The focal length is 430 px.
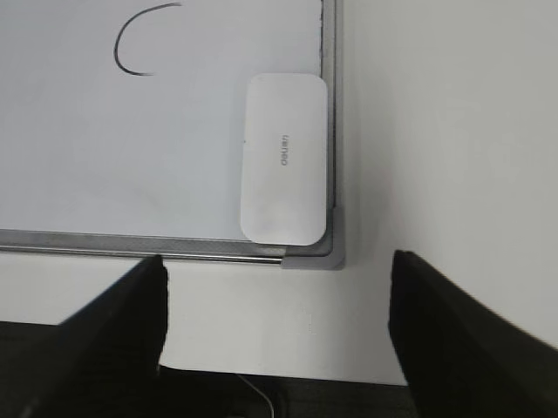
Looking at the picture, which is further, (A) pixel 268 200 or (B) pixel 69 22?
(B) pixel 69 22

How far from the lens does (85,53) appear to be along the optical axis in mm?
364

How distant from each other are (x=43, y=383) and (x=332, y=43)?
0.333 m

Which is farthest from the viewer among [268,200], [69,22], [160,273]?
[69,22]

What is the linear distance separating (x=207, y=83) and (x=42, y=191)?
0.154 metres

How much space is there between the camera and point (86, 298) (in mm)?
319

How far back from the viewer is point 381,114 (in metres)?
0.341

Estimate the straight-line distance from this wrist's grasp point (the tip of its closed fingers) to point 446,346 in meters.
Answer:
0.049

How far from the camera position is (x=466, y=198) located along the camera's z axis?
12.61 inches

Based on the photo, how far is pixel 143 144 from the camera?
340 mm

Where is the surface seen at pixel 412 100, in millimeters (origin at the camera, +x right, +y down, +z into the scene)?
(105, -74, 342)

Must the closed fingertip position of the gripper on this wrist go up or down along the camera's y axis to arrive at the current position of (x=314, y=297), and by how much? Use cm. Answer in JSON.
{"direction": "down", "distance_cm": 5.0}

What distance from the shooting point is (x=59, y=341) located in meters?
0.077

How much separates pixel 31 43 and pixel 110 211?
17.1 cm

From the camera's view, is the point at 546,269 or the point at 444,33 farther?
the point at 444,33

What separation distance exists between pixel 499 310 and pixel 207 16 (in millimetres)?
323

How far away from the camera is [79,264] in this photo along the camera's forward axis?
1.065ft

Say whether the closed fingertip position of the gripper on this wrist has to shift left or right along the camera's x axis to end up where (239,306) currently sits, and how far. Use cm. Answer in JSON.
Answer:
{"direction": "left", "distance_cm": 2.9}

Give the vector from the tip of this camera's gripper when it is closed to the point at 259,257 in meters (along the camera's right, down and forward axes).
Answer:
(-0.014, 0.021, 0.186)

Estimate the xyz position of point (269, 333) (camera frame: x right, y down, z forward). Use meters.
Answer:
(-0.008, 0.100, 0.306)

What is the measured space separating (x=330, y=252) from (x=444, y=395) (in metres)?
0.214

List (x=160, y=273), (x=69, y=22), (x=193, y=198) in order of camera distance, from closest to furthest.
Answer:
(x=160, y=273) → (x=193, y=198) → (x=69, y=22)

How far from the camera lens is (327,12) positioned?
359mm

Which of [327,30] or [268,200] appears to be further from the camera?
[327,30]

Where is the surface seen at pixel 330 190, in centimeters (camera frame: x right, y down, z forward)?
(3.6, -0.2, 31.8)

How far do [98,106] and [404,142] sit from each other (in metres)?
0.248

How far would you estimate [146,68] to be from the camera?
0.357 m
